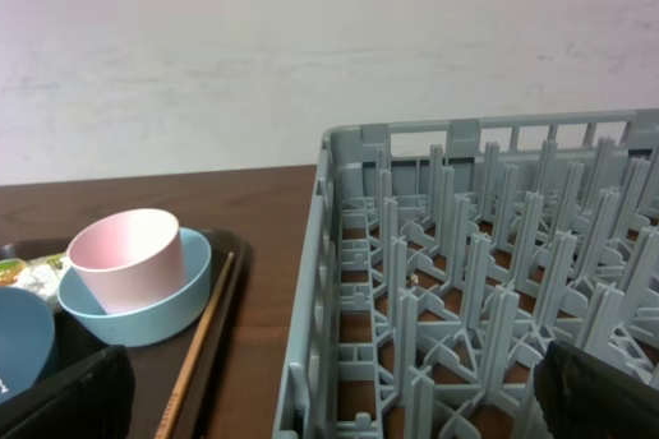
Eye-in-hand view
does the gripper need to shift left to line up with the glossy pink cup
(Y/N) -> Y
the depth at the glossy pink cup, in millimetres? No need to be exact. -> 315
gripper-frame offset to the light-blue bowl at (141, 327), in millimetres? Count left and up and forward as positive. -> (135, -116, 167)
